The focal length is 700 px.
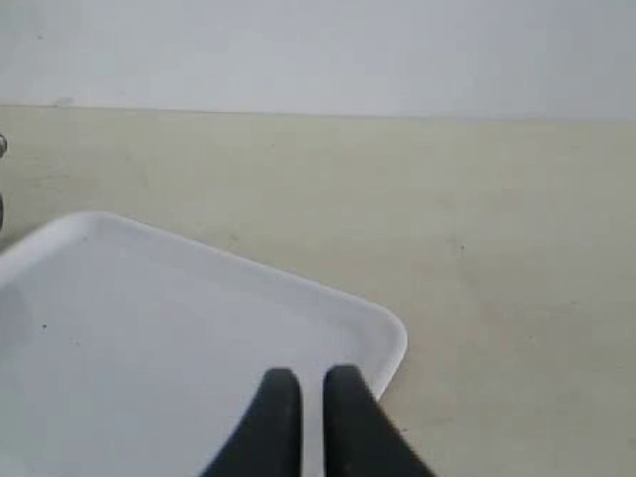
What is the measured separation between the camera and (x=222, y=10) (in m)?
0.614

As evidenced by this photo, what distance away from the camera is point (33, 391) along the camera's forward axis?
0.359 m

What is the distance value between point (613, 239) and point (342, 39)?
28.9cm

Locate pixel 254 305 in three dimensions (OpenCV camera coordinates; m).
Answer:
(-0.038, 0.041, 0.421)

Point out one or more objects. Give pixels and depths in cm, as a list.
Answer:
- tray [108,386]: 36.3 cm

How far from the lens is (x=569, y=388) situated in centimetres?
37.3

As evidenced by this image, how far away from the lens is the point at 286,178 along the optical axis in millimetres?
562

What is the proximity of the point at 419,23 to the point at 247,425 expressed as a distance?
1.874ft

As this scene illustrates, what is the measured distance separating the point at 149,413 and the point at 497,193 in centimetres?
32.5

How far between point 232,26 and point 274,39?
3.9cm

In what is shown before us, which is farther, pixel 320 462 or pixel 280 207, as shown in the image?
pixel 280 207

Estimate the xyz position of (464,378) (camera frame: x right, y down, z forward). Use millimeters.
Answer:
(79, 75, 377)

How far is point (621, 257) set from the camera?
47.9 cm

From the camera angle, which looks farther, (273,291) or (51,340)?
(273,291)

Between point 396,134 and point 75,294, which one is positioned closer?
point 75,294

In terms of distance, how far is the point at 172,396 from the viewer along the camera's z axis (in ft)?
1.175

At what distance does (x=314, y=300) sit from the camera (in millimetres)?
424

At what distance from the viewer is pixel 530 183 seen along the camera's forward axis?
564 mm
